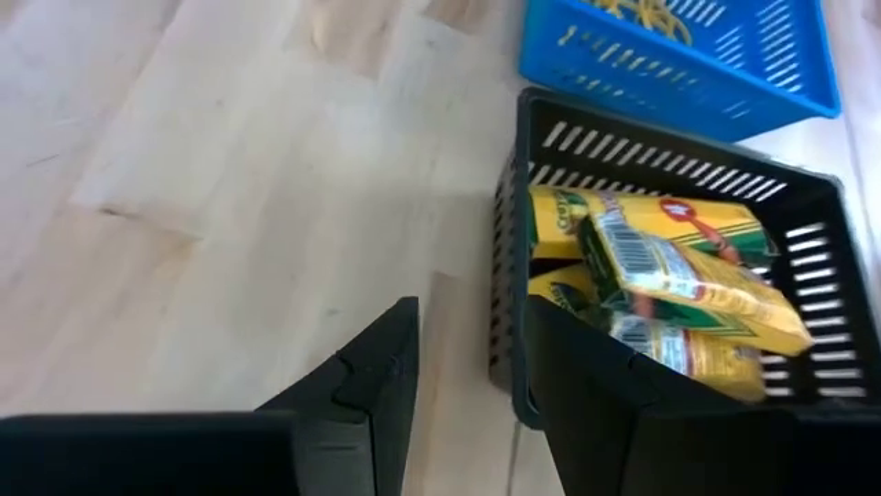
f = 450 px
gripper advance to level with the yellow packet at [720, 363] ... 4 centimeters
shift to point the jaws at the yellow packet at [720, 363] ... Right: 9 centimeters; down: 4 centimeters
